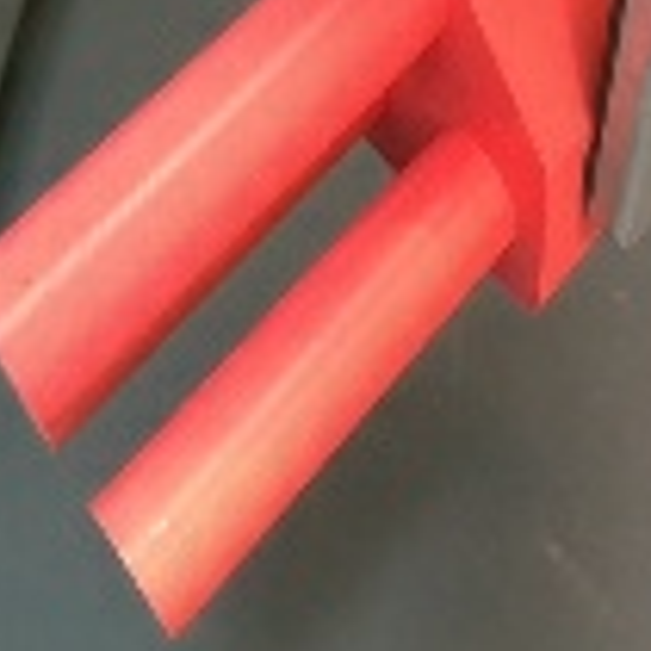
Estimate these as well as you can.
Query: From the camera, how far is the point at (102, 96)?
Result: 24.0 cm
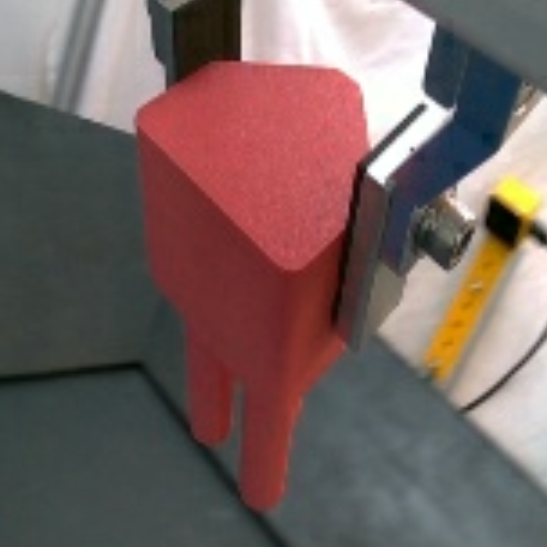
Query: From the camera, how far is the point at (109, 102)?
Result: 99.3 cm
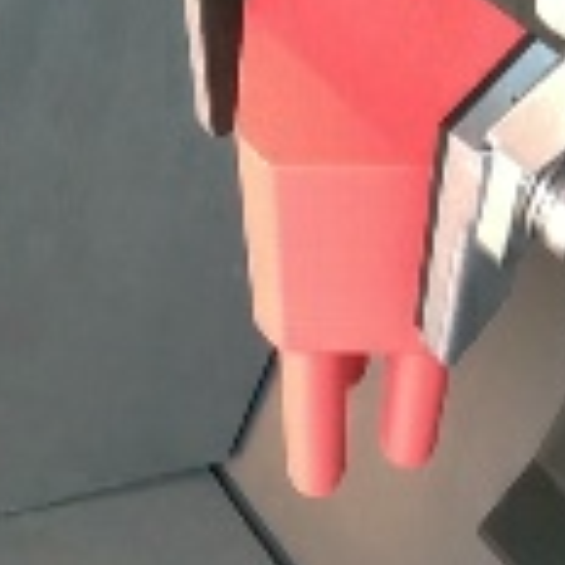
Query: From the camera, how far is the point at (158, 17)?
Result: 40.9 cm
